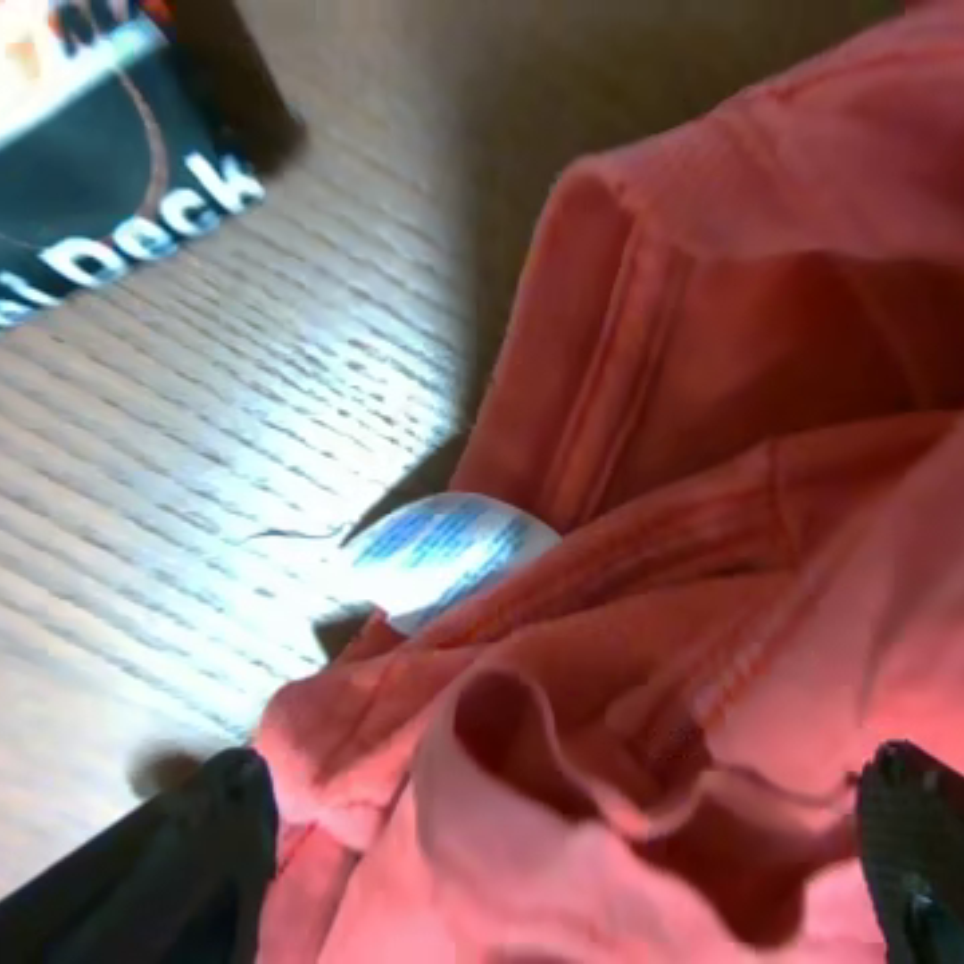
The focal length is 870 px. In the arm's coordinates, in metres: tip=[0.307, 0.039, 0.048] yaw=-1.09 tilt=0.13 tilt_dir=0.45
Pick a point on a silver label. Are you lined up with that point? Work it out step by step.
Silver label: pixel (435, 547)
Spot straight below the gripper: (560, 744)
Error right in the image ≈ -0.021 m
Error up in the image ≈ 0.005 m
Image right, in the arm's axes = (cos(yaw), sin(yaw)) = (cos(-1.09), sin(-1.09)) = (0.462, -0.887)
Image up, in the arm's axes = (-sin(yaw), cos(yaw)) = (0.887, 0.462)
Move = error right × image right + error up × image up = -0.021 × (0.462, -0.887) + 0.005 × (0.887, 0.462) = (-0.005, 0.021) m
Target = tip + move = (0.307, 0.039) + (-0.005, 0.021) = (0.302, 0.060) m
Distance to move = √((-0.005)² + 0.021²) = 0.022 m
Lined up (within 0.02 m)? 0.022 ≥ 0.02, so no
